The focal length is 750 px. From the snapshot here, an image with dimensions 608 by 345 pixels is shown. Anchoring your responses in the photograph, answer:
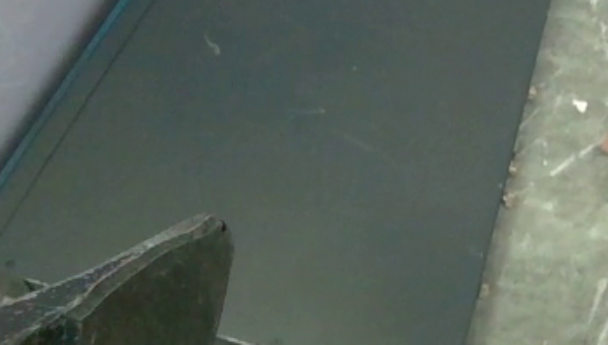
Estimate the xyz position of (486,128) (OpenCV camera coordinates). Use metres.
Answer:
(0.123, -0.030, 0.492)

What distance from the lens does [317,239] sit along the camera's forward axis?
18.06 inches

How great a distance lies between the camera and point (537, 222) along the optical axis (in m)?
0.502

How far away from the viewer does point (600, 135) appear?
1.752ft

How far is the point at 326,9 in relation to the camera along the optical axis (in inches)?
21.54

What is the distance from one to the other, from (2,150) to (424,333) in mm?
283

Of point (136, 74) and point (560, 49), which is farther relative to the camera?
point (560, 49)

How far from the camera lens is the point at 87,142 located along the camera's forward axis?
1.645ft

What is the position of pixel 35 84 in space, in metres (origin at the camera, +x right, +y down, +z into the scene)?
(-0.166, -0.057, 0.524)

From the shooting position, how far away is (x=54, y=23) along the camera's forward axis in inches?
20.63

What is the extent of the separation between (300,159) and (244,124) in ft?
0.146

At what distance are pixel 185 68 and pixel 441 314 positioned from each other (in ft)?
0.777

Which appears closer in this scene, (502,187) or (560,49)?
(502,187)

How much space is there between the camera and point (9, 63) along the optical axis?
0.493 m

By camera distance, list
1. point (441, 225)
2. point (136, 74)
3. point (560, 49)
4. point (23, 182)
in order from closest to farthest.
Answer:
1. point (441, 225)
2. point (23, 182)
3. point (136, 74)
4. point (560, 49)

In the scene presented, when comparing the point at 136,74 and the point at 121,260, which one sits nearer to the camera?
the point at 121,260

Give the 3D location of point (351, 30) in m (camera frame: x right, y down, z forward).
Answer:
(0.035, -0.101, 0.537)

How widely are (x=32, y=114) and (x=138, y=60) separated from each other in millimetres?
74

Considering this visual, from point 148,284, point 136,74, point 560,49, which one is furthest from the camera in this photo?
point 560,49

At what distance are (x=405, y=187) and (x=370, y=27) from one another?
0.132 metres

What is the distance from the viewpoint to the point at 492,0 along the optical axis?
0.546 meters

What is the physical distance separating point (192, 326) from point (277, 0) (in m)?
0.442

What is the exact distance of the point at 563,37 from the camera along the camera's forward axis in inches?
22.92
